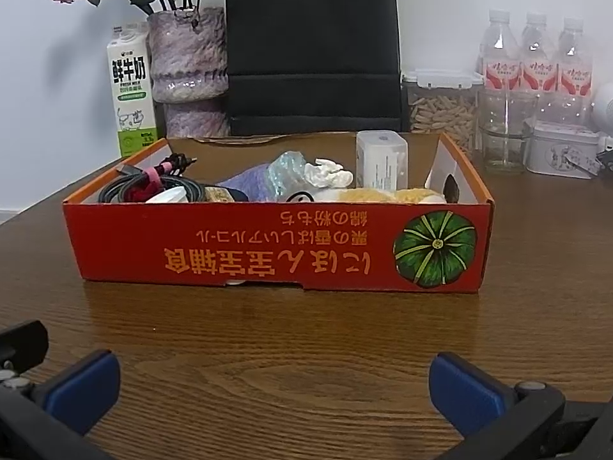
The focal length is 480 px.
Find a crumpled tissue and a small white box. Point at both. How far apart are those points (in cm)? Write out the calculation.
Crumpled tissue: pixel (328, 172), depth ≈ 40.2 cm
Small white box: pixel (381, 159), depth ≈ 41.3 cm
Difference in the image plane ≈ 5.1 cm
Depth difference = 41.3 − 40.2 = 1.1 cm
Total distance = √(difference in the image plane² + depth difference²) = √(5.1² + 1.1²) = 5.2 cm
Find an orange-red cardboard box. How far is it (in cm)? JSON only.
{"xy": [276, 254], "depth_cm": 34.2}
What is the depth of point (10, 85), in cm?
94.0
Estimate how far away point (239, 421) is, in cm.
23.8
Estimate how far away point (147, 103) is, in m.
0.764
